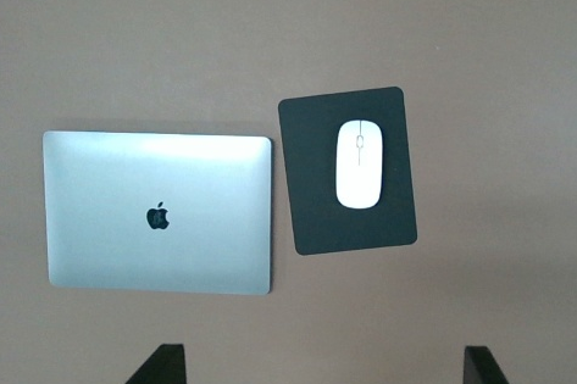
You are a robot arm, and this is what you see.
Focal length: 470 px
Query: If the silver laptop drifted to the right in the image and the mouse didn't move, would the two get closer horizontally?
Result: Yes.
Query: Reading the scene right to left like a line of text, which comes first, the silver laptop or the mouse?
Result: The mouse.
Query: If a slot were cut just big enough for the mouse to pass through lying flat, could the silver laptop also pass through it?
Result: No.
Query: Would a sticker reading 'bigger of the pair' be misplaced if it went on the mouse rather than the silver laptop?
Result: Yes.
